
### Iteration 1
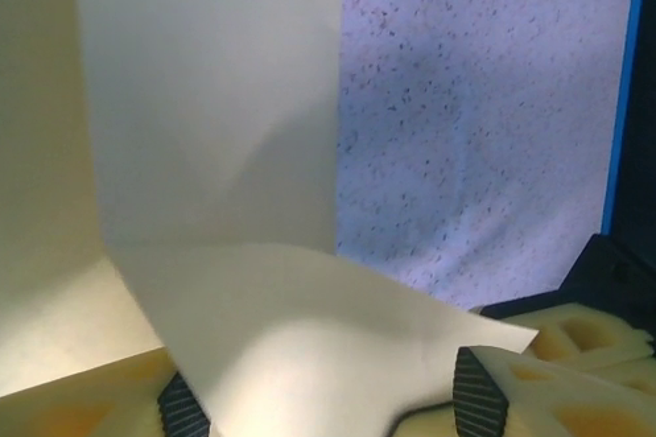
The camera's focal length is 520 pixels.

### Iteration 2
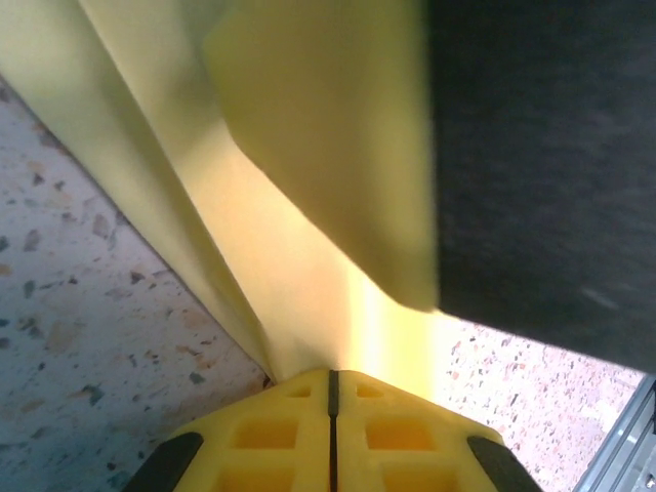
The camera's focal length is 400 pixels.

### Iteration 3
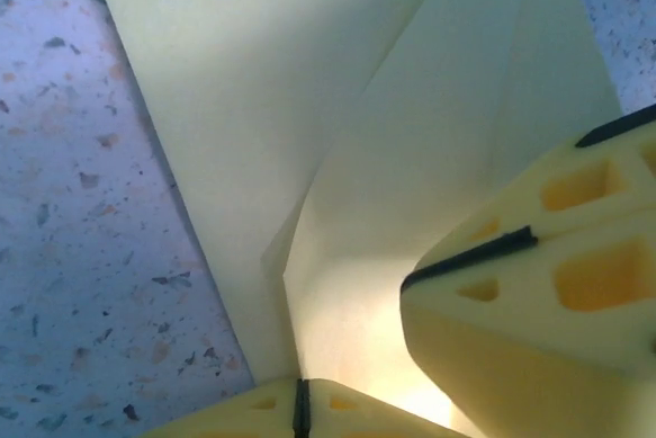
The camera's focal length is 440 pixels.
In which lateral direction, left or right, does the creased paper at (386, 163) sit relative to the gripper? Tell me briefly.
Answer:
Right.
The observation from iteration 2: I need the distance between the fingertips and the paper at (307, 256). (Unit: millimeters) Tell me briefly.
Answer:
About 33 millimetres.
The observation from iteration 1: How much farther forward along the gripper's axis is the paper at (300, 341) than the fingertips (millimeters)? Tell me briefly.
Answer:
That'd be 17 millimetres.
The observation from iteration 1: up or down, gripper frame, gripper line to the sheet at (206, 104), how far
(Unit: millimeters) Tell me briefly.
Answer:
Target offset 32 millimetres up.
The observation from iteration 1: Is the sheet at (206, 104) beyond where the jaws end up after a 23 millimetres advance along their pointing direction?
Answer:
yes
